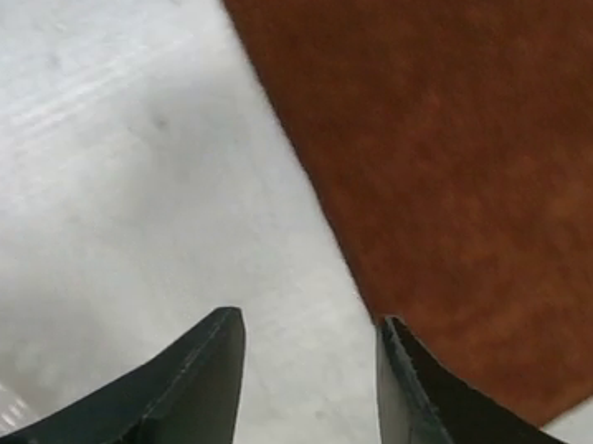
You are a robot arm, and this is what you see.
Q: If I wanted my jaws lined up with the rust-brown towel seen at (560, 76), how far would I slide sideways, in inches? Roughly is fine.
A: Right: 4 inches.
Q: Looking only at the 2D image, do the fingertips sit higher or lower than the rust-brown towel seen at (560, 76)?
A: Lower.
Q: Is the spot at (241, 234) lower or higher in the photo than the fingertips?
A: Higher.
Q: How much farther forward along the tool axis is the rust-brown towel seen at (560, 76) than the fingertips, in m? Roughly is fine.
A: Roughly 0.16 meters.
